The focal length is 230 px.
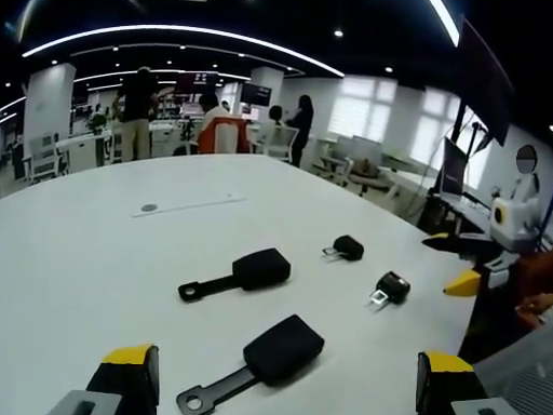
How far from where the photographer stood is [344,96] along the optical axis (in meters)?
4.832

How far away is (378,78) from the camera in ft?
13.477

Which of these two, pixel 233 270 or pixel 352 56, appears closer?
pixel 233 270

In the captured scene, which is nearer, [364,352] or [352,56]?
[364,352]

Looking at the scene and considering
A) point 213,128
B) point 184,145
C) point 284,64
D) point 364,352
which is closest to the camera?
point 364,352

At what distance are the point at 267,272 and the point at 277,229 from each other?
17.5cm

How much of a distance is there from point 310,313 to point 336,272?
11.1 centimetres

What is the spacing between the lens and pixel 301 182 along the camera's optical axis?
876 millimetres

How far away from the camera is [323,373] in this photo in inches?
7.25

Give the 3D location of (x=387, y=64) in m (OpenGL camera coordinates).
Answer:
(2.123, 3.021, -3.616)

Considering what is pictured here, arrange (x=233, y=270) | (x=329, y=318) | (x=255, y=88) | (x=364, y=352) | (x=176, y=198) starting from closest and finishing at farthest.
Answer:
(x=364, y=352) → (x=329, y=318) → (x=233, y=270) → (x=176, y=198) → (x=255, y=88)

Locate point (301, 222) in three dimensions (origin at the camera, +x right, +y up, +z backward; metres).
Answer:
(0.058, -0.033, -0.524)

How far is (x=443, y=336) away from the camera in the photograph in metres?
0.236

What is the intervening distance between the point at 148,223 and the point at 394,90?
16.648 feet

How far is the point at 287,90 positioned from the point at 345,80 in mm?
1859

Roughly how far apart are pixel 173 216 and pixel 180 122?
2904 millimetres

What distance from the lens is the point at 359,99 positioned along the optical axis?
4.553 meters

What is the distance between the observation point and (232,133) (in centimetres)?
232.9

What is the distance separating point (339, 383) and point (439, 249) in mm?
258

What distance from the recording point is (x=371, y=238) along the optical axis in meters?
0.512

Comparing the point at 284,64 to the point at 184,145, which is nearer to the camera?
the point at 184,145

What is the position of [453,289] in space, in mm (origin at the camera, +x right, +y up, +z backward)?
(194, -81, -186)

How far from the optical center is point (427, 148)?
359.3cm
